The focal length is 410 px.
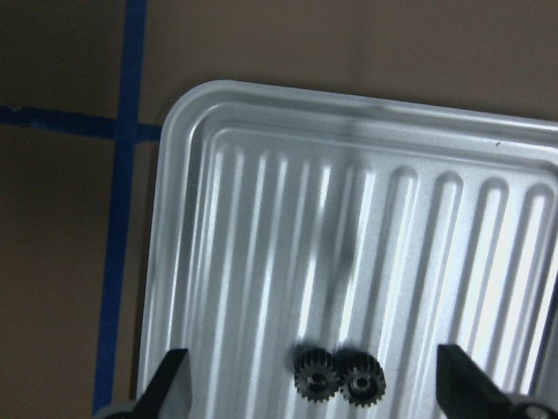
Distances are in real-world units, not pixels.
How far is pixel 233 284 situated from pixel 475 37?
0.157 meters

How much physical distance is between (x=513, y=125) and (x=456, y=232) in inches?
2.07

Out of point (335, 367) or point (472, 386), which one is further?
point (335, 367)

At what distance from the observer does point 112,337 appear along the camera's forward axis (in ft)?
0.677

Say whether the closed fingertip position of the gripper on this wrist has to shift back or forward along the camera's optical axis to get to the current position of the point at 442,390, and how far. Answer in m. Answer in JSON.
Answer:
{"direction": "back", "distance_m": 0.019}

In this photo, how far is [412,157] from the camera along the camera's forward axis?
18.4cm

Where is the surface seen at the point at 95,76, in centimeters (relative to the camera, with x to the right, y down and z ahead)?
(-8.6, -6.2, 18.9)

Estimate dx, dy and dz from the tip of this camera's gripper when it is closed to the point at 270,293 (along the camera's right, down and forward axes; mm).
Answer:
(-17, -17, 37)

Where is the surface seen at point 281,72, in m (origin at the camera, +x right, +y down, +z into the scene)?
(0.000, -0.062, 0.184)

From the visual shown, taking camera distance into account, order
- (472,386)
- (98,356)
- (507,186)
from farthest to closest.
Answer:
(98,356) → (507,186) → (472,386)

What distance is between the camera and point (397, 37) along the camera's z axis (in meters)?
0.179

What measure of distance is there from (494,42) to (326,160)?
3.51 inches

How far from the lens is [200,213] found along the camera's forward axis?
0.633 ft

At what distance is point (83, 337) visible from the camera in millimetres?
207

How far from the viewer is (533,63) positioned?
17.7 centimetres

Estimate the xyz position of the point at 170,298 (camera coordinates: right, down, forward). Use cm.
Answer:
(-5.4, 4.4, 20.0)

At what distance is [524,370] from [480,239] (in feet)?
0.226

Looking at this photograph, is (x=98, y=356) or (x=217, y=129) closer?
(x=217, y=129)

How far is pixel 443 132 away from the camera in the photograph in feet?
0.594

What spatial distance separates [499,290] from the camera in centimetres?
19.0

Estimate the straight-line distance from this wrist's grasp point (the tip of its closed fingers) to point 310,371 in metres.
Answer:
0.033

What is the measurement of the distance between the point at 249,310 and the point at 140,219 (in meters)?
0.069

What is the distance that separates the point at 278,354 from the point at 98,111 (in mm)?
146

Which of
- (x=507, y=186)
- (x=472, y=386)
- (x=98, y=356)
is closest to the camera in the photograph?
(x=472, y=386)

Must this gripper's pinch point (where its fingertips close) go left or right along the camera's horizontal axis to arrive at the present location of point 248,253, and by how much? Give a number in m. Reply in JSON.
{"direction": "left", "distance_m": 0.027}

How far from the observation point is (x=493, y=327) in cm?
19.3
